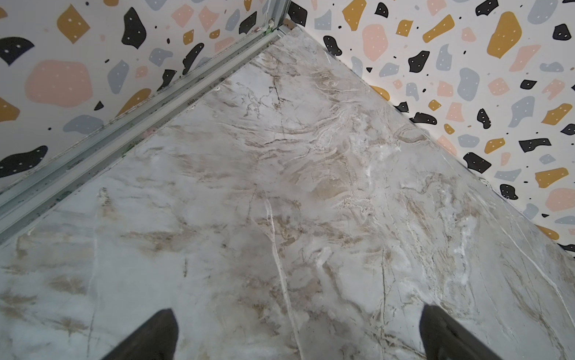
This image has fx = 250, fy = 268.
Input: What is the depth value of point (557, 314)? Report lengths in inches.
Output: 16.4 inches
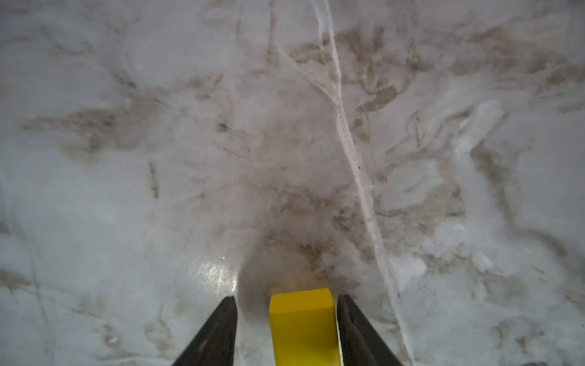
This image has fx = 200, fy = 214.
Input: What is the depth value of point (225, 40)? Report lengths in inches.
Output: 3.9 inches
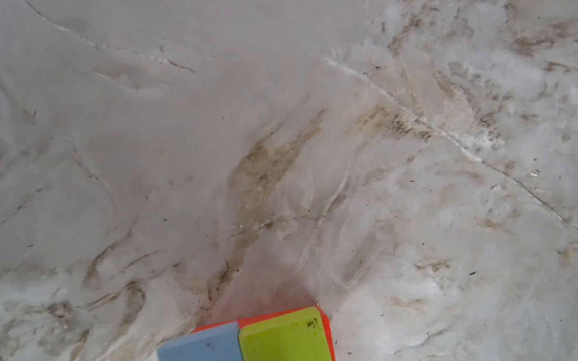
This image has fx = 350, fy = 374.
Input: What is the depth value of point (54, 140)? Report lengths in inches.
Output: 6.7 inches
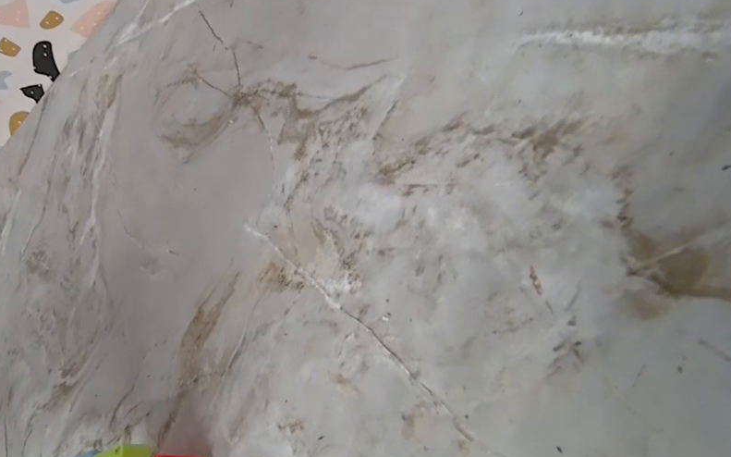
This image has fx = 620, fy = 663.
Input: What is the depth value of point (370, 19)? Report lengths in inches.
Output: 11.7 inches
